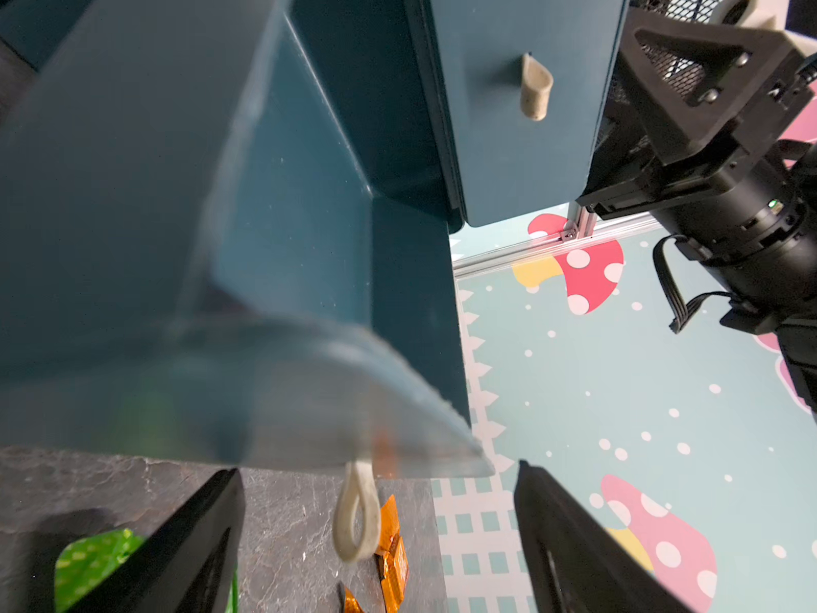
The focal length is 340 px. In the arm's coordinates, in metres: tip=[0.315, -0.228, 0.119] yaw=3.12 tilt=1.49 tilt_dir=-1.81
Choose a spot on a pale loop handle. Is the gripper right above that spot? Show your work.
Pale loop handle: at (357, 492)
Going straight down, the gripper lands at: (367, 492)
Gap right in the image ≈ -0.005 m
Gap up in the image ≈ -0.002 m
Image right, in the arm's axes = (cos(yaw), sin(yaw)) = (cos(3.12), sin(3.12)) = (-1.000, 0.022)
Image up, in the arm's axes = (-sin(yaw), cos(yaw)) = (-0.022, -1.000)
Move = gap right * image right + gap up * image up = -0.005 * (-1.000, 0.022) + (-0.002) * (-0.022, -1.000) = (0.005, 0.002) m
New position = tip + move = (0.315, -0.228) + (0.005, 0.002) = (0.320, -0.226) m
Length of the move = sqrt(0.005^2 + 0.002^2) = 0.005 m
Lined up (within 0.02 m)? 0.005 < 0.02, so yes
